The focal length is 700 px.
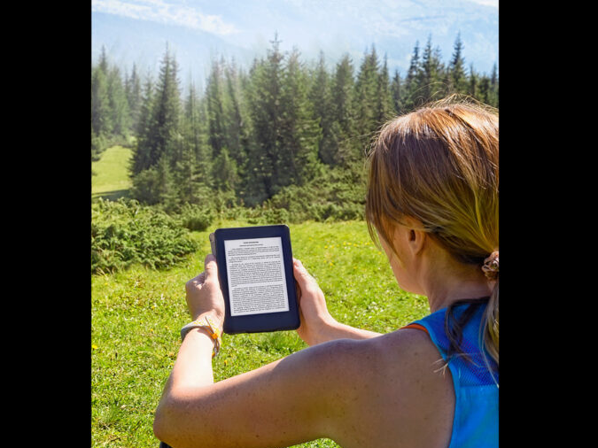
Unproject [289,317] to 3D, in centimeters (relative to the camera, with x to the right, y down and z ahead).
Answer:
(-2, 23, 171)

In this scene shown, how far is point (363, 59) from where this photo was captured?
65.6 feet

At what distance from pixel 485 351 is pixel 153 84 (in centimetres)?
1880

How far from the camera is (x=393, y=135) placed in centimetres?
124

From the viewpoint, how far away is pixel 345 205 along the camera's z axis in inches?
609

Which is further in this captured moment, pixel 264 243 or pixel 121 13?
pixel 121 13

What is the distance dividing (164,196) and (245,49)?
23.3 ft

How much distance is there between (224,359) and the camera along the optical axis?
5.16 metres

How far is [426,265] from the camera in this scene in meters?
1.28

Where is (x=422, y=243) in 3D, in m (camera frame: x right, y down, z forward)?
(0.22, 0.03, 1.26)

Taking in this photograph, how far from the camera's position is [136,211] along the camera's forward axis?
12466mm

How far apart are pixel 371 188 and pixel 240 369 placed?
3.85 metres

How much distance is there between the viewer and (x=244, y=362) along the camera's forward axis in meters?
5.06

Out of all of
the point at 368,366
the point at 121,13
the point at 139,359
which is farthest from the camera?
the point at 121,13

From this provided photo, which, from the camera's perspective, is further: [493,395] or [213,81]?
[213,81]

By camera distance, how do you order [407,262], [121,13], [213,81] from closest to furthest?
[407,262] → [213,81] → [121,13]

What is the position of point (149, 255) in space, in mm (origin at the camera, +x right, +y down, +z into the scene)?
(-2048, 430, 9597)

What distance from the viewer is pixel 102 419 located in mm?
4107

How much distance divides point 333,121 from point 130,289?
12.0m

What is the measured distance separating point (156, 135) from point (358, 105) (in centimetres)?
553

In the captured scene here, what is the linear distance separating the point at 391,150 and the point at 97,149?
19712 millimetres

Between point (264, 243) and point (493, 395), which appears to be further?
point (264, 243)

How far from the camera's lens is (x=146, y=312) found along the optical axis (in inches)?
267
